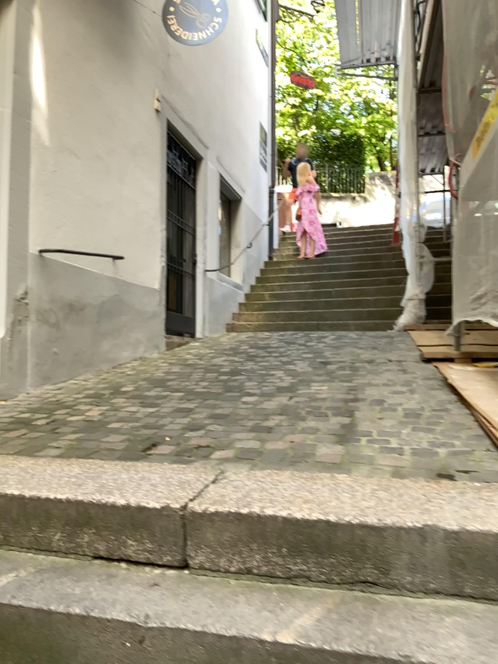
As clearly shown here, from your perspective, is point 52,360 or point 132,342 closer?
point 52,360

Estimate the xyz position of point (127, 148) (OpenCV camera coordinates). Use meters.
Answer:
(-1.01, -1.50, 4.60)

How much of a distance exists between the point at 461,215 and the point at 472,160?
1.07 feet

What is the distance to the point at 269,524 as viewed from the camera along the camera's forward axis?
4.57 feet

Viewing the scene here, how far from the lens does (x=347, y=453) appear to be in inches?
74.8

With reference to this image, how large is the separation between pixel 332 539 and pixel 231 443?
81 cm

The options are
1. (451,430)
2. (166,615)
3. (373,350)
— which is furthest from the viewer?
(373,350)

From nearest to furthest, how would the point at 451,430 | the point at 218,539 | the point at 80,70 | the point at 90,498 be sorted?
the point at 218,539
the point at 90,498
the point at 451,430
the point at 80,70

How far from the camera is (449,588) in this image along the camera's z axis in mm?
1294

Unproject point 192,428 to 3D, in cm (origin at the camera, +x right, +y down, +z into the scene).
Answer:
(-25, 42, 237)

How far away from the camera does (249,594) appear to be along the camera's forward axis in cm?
132

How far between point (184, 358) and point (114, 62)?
243 cm

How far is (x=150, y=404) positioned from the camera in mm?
2891

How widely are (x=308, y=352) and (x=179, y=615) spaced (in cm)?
348

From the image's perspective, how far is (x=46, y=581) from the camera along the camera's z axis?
1418mm

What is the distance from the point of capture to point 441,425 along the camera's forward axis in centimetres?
222

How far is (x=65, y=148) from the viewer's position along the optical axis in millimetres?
3775

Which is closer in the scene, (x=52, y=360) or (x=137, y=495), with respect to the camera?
(x=137, y=495)

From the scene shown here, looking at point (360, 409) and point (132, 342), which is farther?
point (132, 342)

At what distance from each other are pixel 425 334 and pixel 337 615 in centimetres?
406

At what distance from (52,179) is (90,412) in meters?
1.72

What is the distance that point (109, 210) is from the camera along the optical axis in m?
4.33

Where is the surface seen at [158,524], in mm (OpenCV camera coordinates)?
(-244, 516, 1484)
